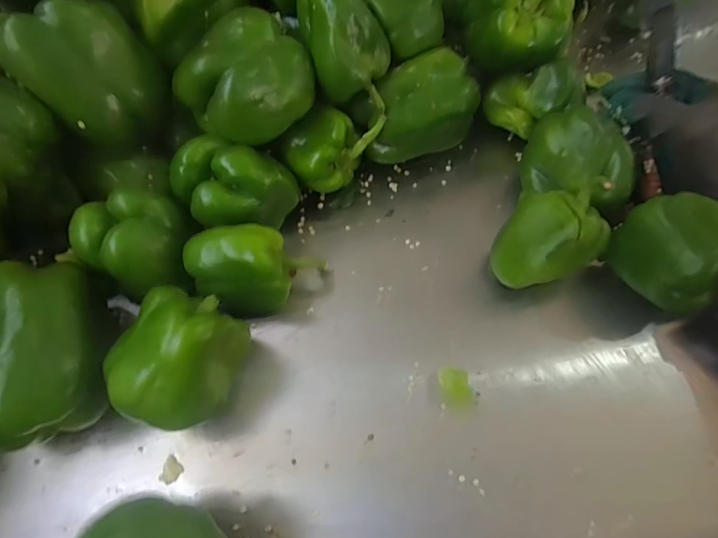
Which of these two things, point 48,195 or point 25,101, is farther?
point 48,195

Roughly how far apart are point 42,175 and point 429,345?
35.0cm

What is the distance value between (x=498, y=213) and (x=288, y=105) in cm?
21.9

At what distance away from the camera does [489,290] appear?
1.221 feet

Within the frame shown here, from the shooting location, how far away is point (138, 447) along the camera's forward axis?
12.21 inches

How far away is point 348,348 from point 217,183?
168mm

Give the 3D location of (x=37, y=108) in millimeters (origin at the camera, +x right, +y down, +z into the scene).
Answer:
(-228, -114, 303)

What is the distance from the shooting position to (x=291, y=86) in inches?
13.20

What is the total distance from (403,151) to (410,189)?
0.039 metres

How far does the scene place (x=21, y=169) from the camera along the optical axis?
1.118 ft

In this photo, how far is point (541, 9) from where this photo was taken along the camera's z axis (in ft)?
1.250

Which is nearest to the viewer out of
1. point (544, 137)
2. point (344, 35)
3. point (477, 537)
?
point (477, 537)

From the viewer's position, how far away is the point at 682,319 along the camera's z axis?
13.32 inches

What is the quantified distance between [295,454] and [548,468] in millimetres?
186

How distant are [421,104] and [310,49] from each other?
0.348 ft

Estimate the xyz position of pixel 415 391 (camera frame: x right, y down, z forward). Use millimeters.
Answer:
(44, 95, 325)

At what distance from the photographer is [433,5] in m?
0.366

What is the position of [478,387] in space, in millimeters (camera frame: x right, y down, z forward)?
(94, 93, 326)

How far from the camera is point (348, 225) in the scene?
0.398 m

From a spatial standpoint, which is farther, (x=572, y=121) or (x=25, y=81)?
(x=572, y=121)

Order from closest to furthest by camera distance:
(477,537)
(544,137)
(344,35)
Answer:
(477,537) < (344,35) < (544,137)

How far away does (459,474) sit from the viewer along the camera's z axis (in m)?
0.299

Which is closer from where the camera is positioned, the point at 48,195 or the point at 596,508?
the point at 596,508
